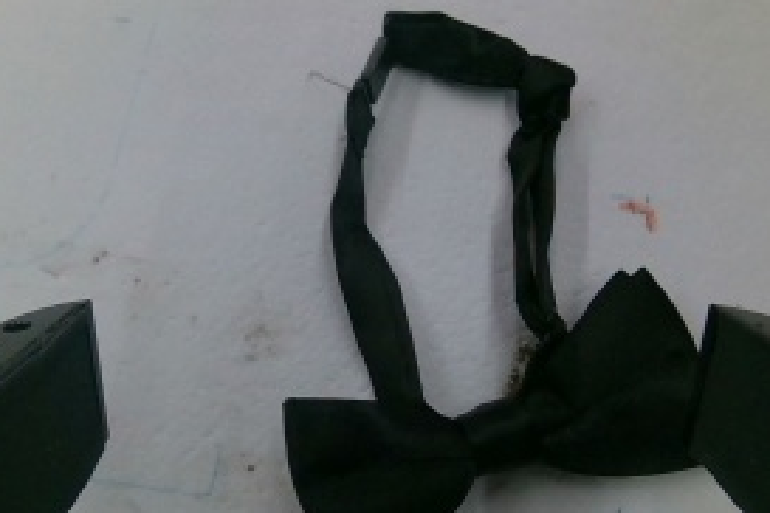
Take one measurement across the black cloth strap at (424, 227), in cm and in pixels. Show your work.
Real size ≈ 11.1 cm
Opposite edges: (367, 70), (512, 465)
Apparent size = √((512 − 367)² + (465 − 70)²) = 421 px
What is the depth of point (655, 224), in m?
0.163
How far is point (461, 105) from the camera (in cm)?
18.0
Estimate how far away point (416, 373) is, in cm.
15.5
